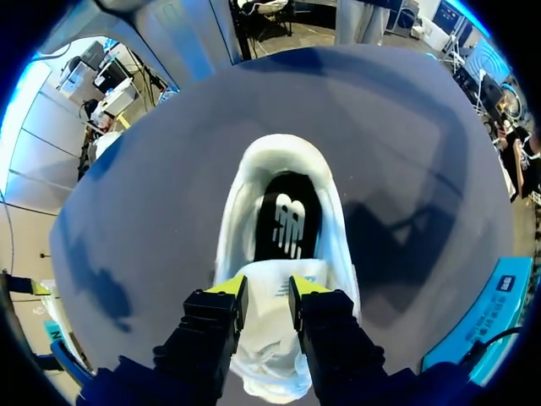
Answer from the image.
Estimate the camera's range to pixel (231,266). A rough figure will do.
It's roughly 12 cm from the lens.

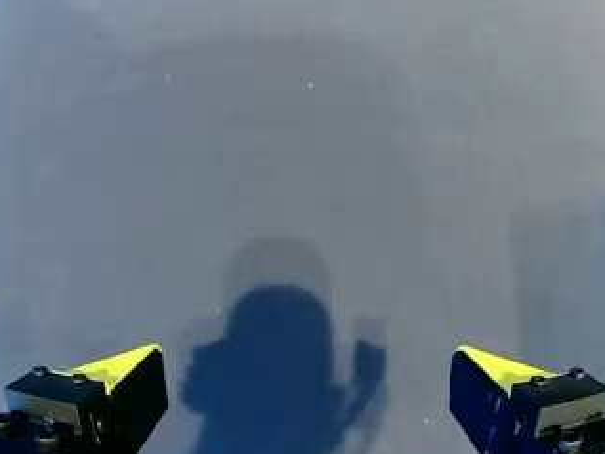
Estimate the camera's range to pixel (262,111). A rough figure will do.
It's roughly 28 cm from the lens.

